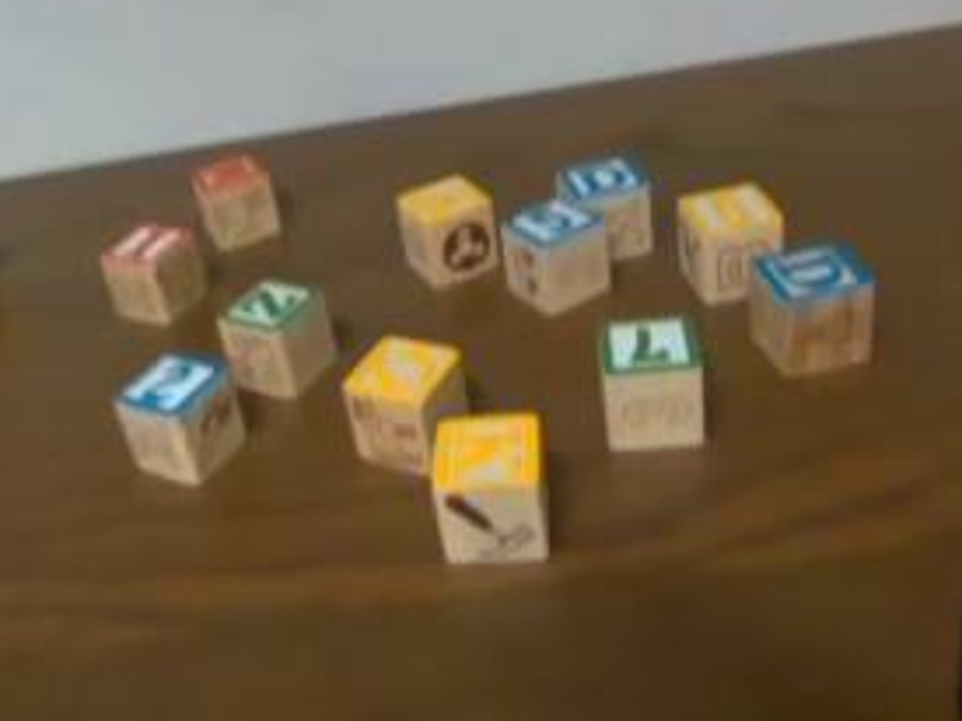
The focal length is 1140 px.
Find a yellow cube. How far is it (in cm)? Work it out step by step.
Position in the image: (407, 383)
Edges: (385, 462), (419, 344)
Span in pixels = √((419 - 385)² + (462 - 344)²) = 123 px
Actual span ≈ 4.0 cm
Distance from the camera = focal length × actual span / span in pixels = 1140 × 4.0 / 123 = 37.1 cm
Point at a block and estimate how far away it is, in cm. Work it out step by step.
Position in the image: (176, 404)
Edges: (161, 359), (202, 482)
Span in pixels = √((202 - 161)² + (482 - 359)²) = 130 px
Actual span ≈ 4.5 cm
Distance from the camera = focal length × actual span / span in pixels = 1140 × 4.5 / 130 = 39.5 cm
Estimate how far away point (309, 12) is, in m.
0.592
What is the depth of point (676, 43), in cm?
59.9
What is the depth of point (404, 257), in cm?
48.9
